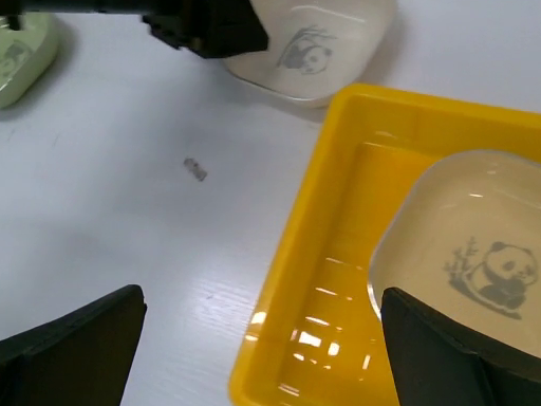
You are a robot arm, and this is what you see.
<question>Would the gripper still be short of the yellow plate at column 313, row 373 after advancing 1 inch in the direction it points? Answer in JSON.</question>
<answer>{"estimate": true}</answer>
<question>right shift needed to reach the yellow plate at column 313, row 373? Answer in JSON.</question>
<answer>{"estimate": true}</answer>
